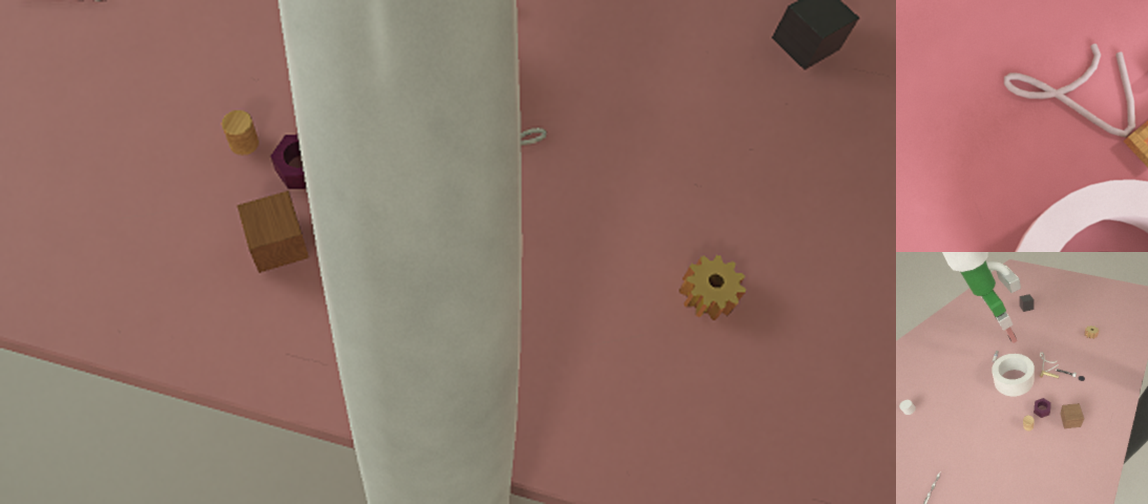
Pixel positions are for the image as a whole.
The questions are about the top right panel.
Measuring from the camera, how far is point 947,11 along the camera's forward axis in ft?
0.86

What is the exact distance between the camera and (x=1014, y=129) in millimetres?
244

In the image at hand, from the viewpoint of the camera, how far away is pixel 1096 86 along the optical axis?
25.1 cm

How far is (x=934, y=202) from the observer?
232mm

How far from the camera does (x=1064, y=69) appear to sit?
253 mm

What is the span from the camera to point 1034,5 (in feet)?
0.87

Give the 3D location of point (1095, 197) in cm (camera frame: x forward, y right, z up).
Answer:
(18.7, 3.2, -3.2)

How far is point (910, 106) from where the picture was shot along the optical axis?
0.25m

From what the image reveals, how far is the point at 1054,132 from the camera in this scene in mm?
243

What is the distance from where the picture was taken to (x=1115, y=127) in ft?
0.80
